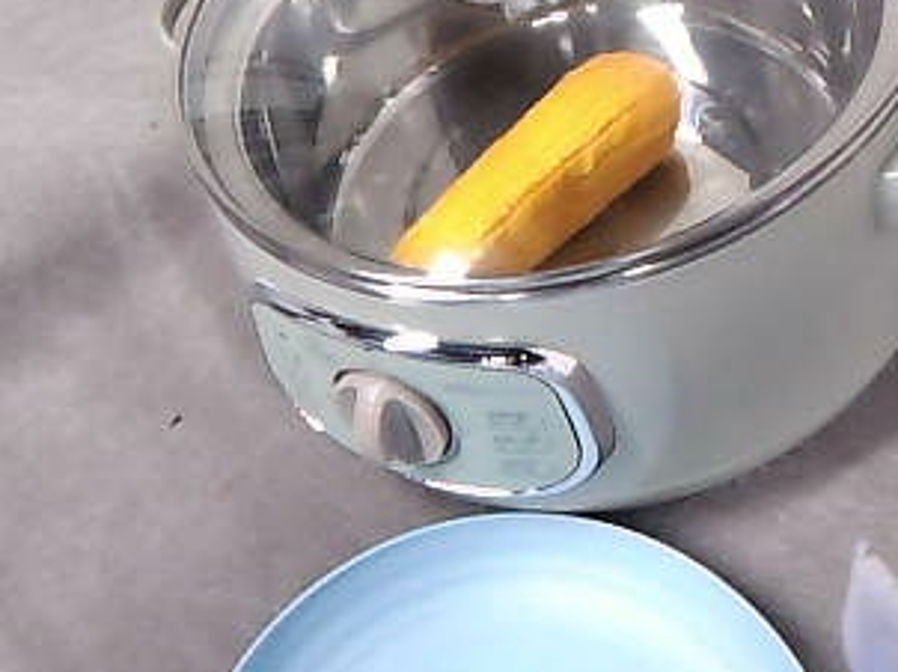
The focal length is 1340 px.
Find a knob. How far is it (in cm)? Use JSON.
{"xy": [396, 426], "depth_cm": 40.2}
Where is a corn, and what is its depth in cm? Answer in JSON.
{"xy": [596, 135], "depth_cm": 45.4}
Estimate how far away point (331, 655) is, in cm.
44.8
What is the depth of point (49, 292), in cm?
60.0
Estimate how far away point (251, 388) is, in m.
0.538
